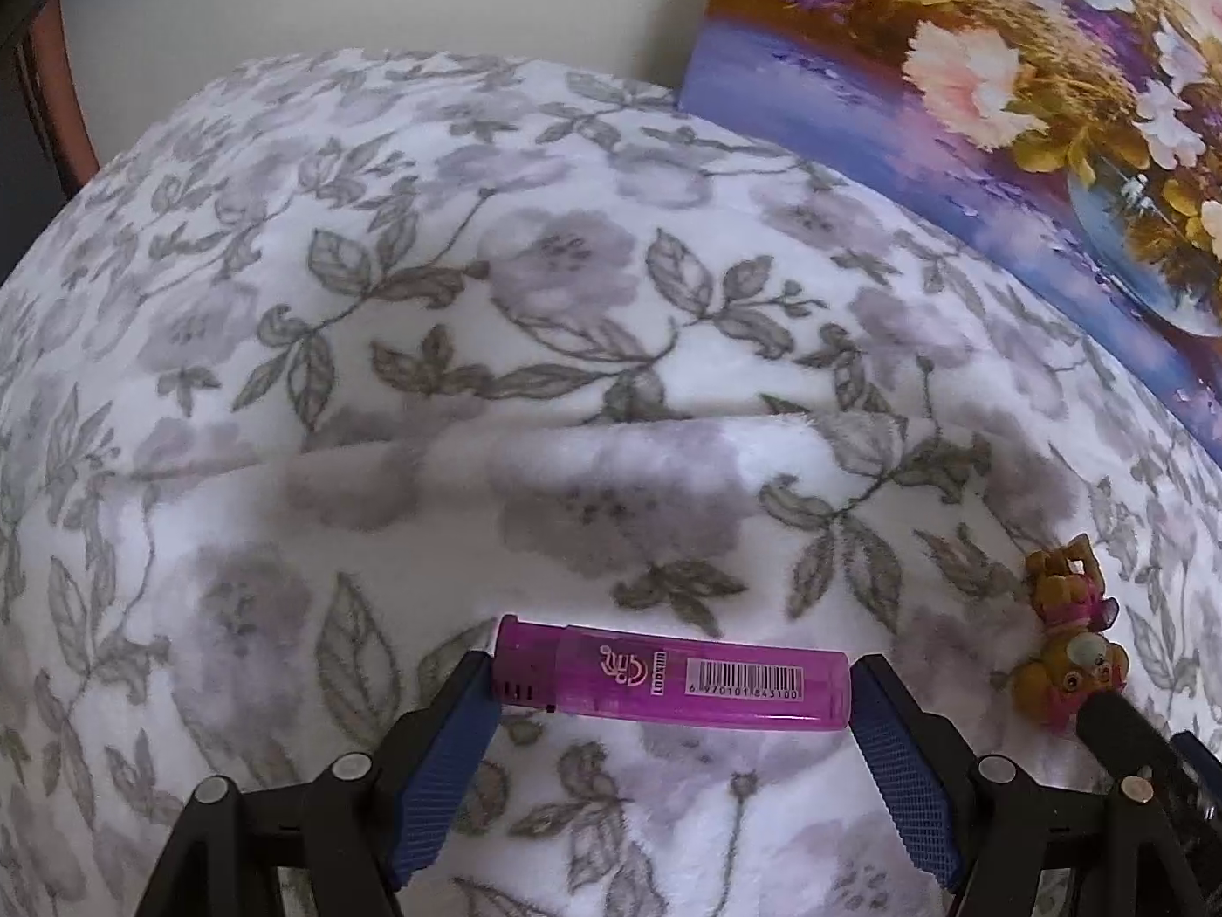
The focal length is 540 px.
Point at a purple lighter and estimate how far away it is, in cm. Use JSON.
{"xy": [673, 675], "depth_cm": 10.6}
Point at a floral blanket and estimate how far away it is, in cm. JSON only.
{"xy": [573, 317], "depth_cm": 18.2}
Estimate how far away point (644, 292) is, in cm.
19.2
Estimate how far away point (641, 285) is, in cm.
19.3
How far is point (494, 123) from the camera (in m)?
0.224
